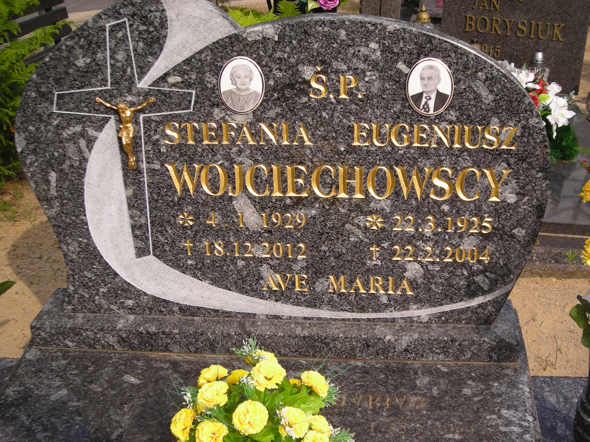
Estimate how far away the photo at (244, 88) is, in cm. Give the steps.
Opposite edges: (241, 56), (241, 113)
Real span ~ 9.7 cm
Span in the image = 113 - 56 = 57 px
Focal length ~ 760 px
Distance from the camera = focal length * real span / span in the image = 760 * 9.7 / 57 = 129.3 cm
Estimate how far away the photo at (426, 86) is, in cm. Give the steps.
Opposite edges: (429, 57), (429, 115)
Real span ~ 9.8 cm
Span in the image = 115 - 57 = 58 px
Distance from the camera = focal length * real span / span in the image = 760 * 9.8 / 58 = 128.4 cm
